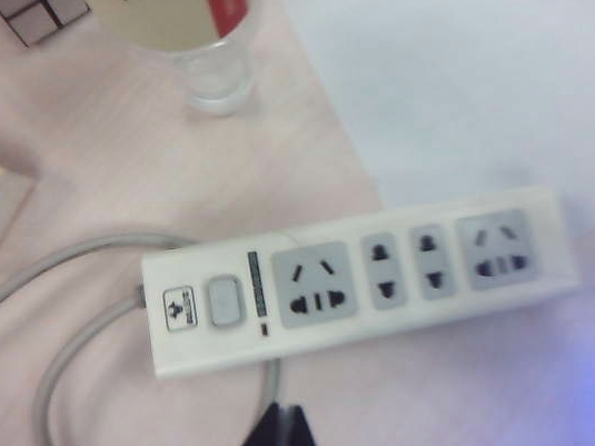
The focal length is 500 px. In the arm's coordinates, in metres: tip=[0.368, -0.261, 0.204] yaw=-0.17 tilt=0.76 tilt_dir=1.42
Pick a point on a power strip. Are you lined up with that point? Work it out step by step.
Power strip: pixel (304, 288)
Where the gripper would land if it went straight down: (318, 369)
Gap right in the picture: about -0.006 m
Gap up in the picture: about 0.036 m
Picture right, in the arm's axes = (cos(yaw), sin(yaw)) = (cos(-0.17), sin(-0.17)) = (0.986, -0.169)
Picture up, in the arm's axes = (-sin(yaw), cos(yaw)) = (0.169, 0.986)
Move = gap right * picture right + gap up * picture up = -0.006 * (0.986, -0.169) + 0.036 * (0.169, 0.986) = (0.000, 0.037) m
Target = tip + move = (0.368, -0.261) + (0.000, 0.037) = (0.368, -0.224) m
Distance to move = sqrt(0.000^2 + 0.037^2) = 0.037 m
Lined up (within 0.02 m)? 0.037 >= 0.02, so no
